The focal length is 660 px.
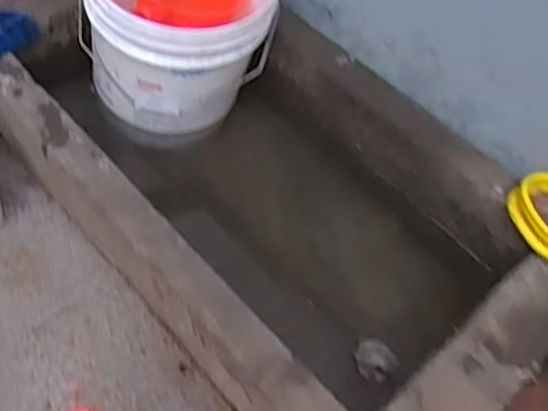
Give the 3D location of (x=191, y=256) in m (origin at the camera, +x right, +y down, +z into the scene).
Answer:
(-0.110, 0.066, 0.867)

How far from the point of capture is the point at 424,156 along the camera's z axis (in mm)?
1083

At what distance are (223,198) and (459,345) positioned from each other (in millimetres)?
474

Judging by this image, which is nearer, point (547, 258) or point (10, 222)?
point (547, 258)

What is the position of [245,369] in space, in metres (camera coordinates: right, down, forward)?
(-0.038, 0.188, 0.800)

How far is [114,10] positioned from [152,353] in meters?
0.543

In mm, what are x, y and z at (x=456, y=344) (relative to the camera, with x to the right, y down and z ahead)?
(216, 167, 894)

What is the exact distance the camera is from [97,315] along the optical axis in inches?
42.53

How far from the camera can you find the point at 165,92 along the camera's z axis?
1002mm

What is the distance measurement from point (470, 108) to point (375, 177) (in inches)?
7.32

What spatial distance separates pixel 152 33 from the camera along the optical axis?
88.2 centimetres

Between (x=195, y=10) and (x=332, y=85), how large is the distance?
0.859 ft

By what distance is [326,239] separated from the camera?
3.713ft

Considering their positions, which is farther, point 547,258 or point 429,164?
point 429,164

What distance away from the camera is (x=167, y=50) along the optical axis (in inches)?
35.59

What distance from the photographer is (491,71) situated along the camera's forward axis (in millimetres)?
1027

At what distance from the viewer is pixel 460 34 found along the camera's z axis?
102.9cm

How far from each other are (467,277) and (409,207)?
13.5 centimetres

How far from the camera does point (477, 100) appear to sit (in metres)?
1.067

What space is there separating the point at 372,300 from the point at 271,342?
320 millimetres
